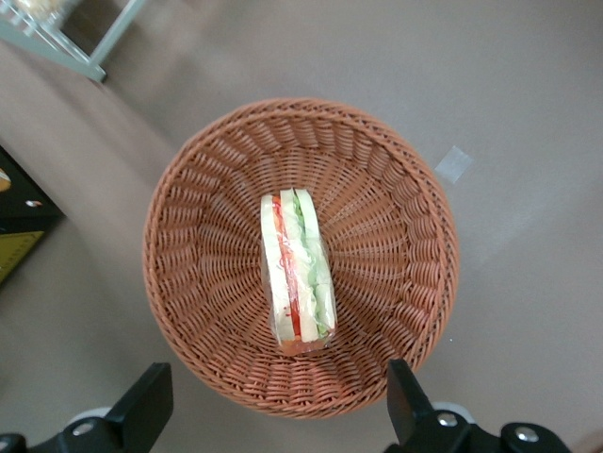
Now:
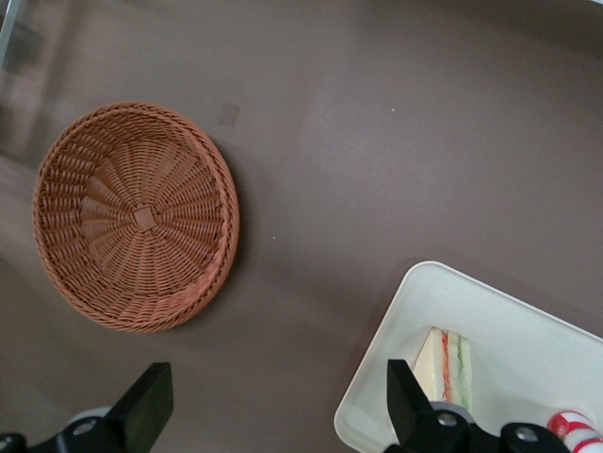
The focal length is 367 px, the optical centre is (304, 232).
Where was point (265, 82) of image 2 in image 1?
[523, 142]
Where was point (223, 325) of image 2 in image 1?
[343, 417]
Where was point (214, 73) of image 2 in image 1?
[457, 101]
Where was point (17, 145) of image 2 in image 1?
[142, 88]
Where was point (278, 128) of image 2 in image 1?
[516, 209]
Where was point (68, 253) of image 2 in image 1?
[177, 264]
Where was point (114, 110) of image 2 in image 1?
[323, 112]
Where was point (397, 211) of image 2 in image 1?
out of view
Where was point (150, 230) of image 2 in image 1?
hidden
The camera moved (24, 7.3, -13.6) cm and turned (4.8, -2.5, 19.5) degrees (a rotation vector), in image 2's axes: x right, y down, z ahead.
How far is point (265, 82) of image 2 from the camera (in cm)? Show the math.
Same point in image 1: (523, 142)
Lens distortion: small
Corrected for the turn = (523, 142) rotated by (-4.8, 2.5, -19.5) degrees = (501, 102)
Parallax in x = 501 − 265 = 236 px
Pixels from centre = 501 − 304 = 197 px
Depth = (focal length × move right − pixels from centre × move ahead) ÷ parallax = (367 × 24 − 197 × (-13.6)) ÷ 236 = (8808 − (-2679.2)) ÷ 236 = 11487.2 ÷ 236 = 48.7 cm
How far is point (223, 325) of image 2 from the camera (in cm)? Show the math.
Same point in image 1: (343, 417)
Lens distortion: small
Corrected for the turn = (343, 417) rotated by (-4.8, 2.5, -19.5) degrees = (430, 431)
Parallax in x = 430 − 223 = 207 px
Pixels from centre = 430 − 304 = 126 px
Depth = (focal length × move right − pixels from centre × move ahead) ÷ parallax = (367 × 24 − 126 × (-13.6)) ÷ 207 = (8808 − (-1713.6)) ÷ 207 = 10521.6 ÷ 207 = 50.8 cm
